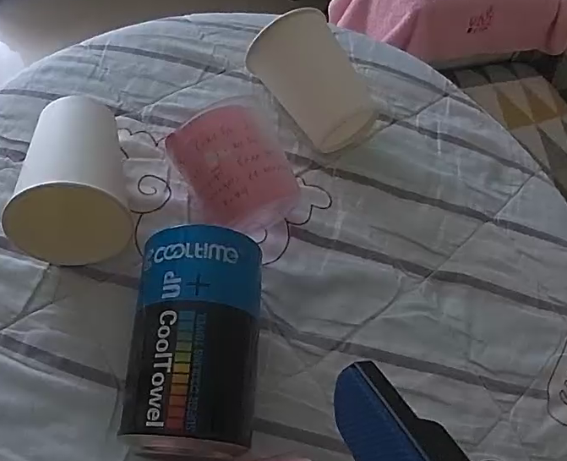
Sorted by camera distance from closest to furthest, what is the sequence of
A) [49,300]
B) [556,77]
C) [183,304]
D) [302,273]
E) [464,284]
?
[183,304] < [49,300] < [302,273] < [464,284] < [556,77]

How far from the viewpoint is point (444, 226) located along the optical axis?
1.226ft

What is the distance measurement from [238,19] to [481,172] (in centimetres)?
24.8

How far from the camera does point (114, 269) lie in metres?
0.30

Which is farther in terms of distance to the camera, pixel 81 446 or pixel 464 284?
pixel 464 284

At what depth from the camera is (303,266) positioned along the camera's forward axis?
0.33 meters

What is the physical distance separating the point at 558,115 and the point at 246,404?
113.3cm

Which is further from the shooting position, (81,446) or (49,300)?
(49,300)

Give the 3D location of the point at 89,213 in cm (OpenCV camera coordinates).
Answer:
(-10.1, -0.9, 26.1)

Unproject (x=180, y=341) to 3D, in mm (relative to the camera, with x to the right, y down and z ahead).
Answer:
(-45, 50, 227)

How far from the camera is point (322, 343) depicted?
30.8 cm

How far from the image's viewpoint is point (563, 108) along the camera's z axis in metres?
1.10

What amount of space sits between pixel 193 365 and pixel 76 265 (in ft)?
0.37

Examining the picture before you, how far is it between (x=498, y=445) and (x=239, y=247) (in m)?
0.21

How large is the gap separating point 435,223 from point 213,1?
57.57 inches

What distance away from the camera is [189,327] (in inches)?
9.11

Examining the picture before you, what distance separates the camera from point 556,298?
365 millimetres

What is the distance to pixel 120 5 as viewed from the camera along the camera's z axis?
150.3 cm

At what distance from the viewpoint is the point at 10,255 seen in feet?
0.93

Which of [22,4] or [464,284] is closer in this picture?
[464,284]

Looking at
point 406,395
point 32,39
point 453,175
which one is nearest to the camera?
point 406,395

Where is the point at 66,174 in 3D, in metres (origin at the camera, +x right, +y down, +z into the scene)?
(-0.109, -0.029, 0.246)

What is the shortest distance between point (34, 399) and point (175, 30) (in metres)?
0.32
